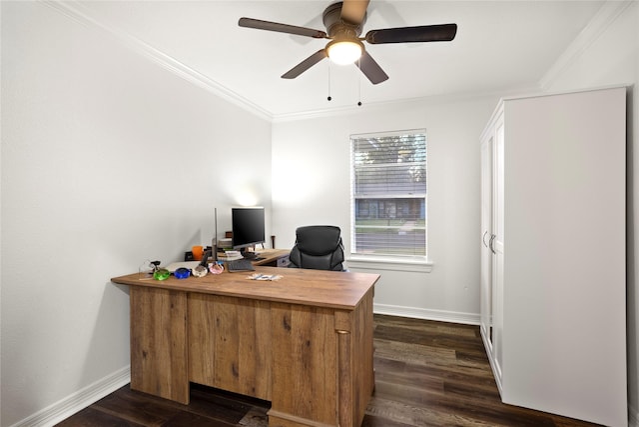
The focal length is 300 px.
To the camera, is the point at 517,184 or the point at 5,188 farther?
the point at 517,184

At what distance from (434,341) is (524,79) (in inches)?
113

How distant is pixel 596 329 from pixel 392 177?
252 cm

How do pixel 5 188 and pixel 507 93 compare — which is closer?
pixel 5 188

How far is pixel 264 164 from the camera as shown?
431 cm

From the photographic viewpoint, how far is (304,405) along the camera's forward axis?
69.0 inches

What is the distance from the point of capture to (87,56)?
2.10 m

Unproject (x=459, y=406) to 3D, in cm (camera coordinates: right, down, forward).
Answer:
(96, 131, 203)

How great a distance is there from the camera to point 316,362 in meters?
1.72

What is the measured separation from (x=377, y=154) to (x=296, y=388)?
3.03 metres

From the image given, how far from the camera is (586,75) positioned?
2361mm

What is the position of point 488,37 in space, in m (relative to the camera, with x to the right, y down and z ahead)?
(1.33, -1.38, 2.34)

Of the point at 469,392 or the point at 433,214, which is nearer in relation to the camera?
the point at 469,392

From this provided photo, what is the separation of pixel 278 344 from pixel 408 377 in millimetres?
1242

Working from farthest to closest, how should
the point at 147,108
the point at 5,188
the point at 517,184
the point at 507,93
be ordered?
the point at 507,93, the point at 147,108, the point at 517,184, the point at 5,188

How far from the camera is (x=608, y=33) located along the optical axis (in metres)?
2.07

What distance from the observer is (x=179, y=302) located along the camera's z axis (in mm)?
2111

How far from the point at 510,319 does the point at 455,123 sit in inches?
93.7

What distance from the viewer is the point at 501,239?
2.20 m

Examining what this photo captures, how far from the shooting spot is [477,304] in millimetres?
3512

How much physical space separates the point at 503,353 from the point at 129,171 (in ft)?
10.2

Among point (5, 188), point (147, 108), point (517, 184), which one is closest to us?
point (5, 188)

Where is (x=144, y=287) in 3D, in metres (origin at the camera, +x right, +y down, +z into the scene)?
(-1.29, 0.54, 2.20)
